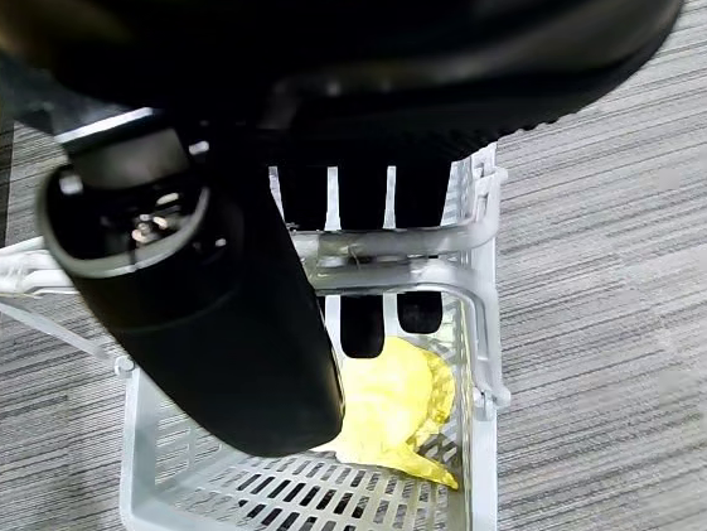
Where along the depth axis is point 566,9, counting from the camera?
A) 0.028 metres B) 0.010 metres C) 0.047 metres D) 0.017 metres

C) 0.047 metres

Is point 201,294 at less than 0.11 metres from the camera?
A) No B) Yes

B) Yes

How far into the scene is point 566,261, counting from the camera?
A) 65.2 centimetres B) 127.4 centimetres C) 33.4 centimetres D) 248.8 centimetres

A) 65.2 centimetres

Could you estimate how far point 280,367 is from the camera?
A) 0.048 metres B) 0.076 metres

B) 0.076 metres

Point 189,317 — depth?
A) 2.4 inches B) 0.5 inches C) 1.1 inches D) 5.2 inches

A) 2.4 inches

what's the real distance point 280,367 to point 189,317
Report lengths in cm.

2.3 centimetres

